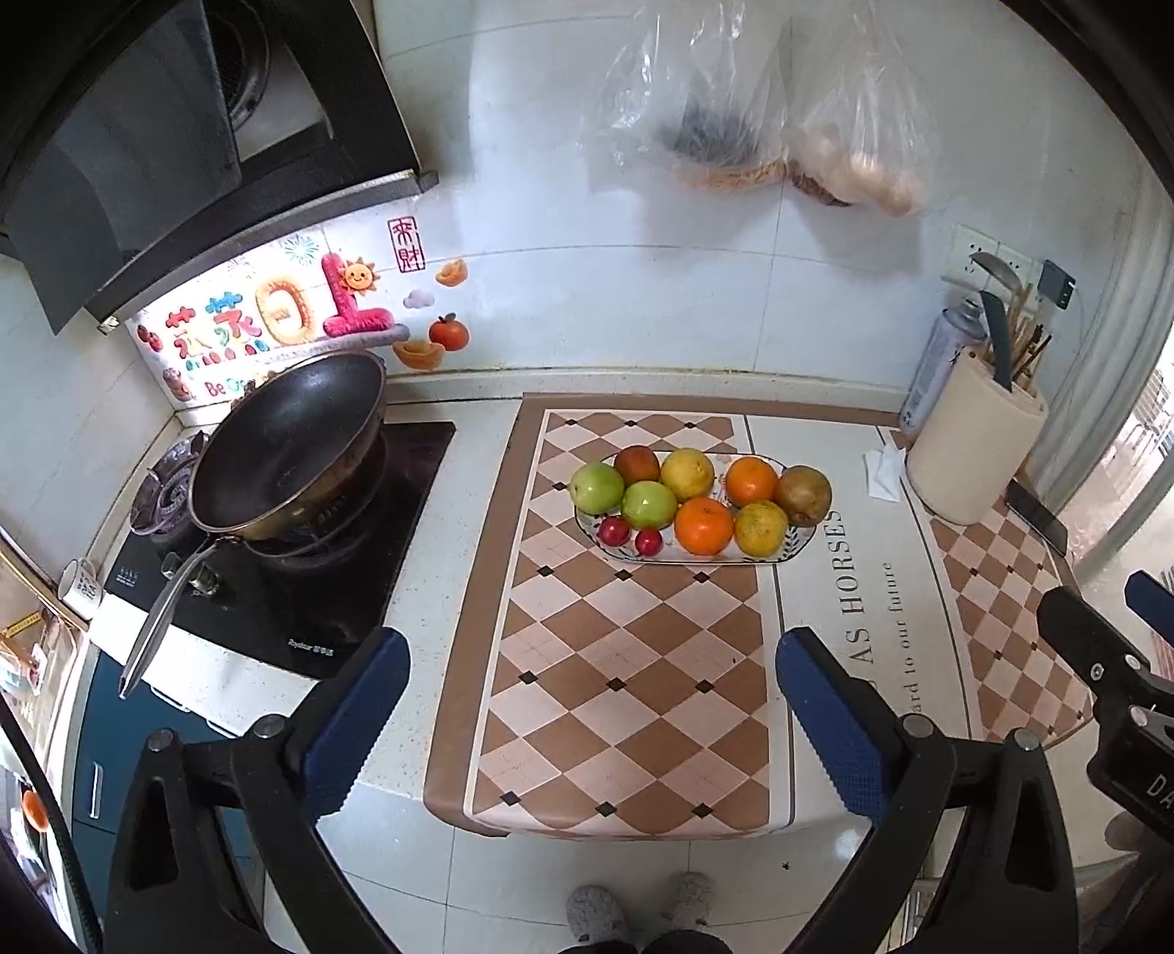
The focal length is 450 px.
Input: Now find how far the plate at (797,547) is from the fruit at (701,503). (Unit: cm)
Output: 11.9 cm
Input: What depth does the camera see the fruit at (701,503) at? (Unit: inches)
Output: 18.0 in
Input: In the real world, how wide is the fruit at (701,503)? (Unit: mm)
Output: 63 mm
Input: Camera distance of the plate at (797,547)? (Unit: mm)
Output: 450 mm
